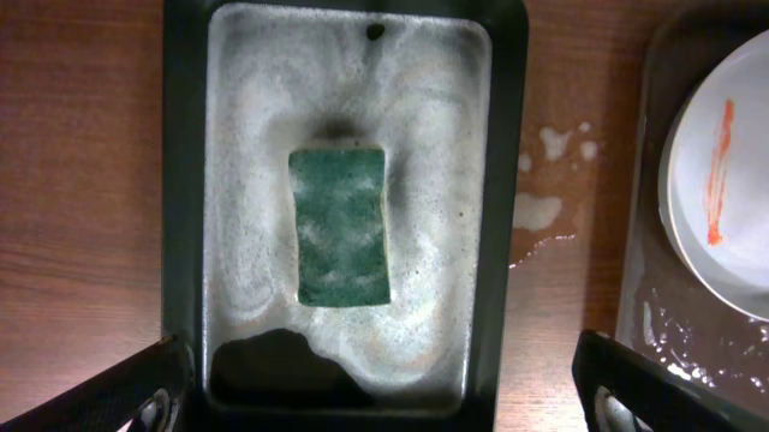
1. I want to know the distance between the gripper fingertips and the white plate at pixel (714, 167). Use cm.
27.9
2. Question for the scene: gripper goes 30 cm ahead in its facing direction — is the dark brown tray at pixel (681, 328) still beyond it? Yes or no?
no
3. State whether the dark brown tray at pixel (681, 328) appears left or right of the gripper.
right
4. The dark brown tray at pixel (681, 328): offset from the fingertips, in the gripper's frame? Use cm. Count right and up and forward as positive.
(20.4, -11.3, 13.4)
